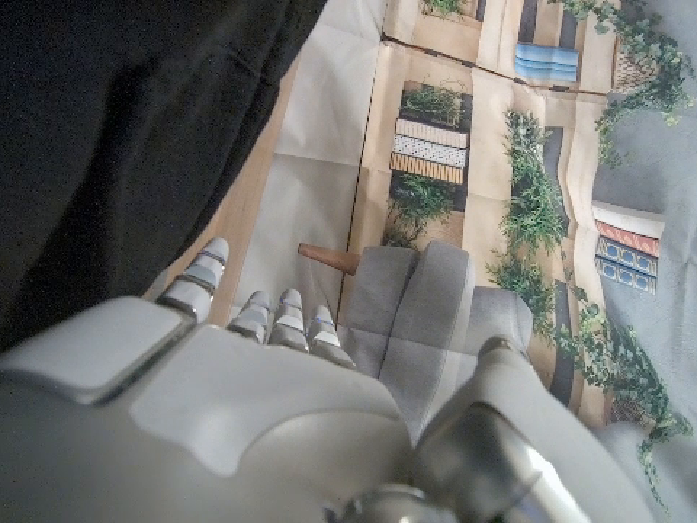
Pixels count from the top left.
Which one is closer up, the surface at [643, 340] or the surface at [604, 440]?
surface at [604, 440]

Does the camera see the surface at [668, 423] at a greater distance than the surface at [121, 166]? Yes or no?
yes

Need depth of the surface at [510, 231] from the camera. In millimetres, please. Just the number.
534

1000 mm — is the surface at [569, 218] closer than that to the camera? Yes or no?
yes

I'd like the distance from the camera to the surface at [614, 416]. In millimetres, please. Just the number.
507

